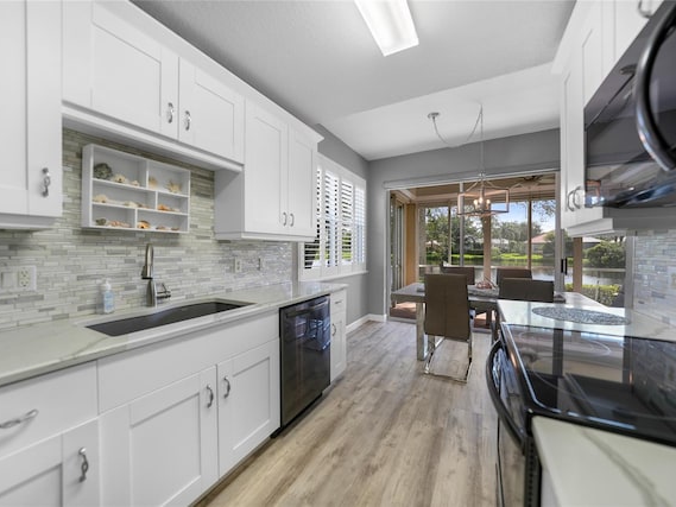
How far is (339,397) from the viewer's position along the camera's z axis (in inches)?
96.8

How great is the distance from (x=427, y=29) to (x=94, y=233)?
2.13m

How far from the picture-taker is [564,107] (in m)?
1.76

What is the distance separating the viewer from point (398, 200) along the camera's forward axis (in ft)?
20.1

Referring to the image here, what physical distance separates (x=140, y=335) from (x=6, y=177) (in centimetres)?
71

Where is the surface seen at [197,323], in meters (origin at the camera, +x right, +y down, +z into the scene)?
(-0.64, 0.32, 1.36)

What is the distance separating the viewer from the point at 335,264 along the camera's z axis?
3.96 metres

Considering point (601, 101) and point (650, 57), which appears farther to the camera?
point (601, 101)

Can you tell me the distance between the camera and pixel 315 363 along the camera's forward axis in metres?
2.22

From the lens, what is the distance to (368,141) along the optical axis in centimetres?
409

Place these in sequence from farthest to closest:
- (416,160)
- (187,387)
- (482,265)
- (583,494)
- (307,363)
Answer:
(482,265) > (416,160) > (307,363) > (187,387) > (583,494)

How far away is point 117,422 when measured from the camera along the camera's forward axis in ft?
3.49

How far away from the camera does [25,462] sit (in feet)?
2.77

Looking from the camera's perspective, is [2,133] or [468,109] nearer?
[2,133]

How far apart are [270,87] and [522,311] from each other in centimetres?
236

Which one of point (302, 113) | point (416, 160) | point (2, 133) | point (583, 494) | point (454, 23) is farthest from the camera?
point (416, 160)

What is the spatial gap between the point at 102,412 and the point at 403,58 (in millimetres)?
2392

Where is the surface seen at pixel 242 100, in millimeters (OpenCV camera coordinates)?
(-643, -1033, 2002)

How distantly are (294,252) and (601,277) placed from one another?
3.64 meters

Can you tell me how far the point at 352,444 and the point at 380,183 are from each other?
3764 millimetres

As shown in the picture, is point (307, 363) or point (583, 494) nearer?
point (583, 494)

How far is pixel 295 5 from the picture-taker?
1.55 metres

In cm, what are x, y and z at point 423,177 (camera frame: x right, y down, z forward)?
(126, -113, 444)
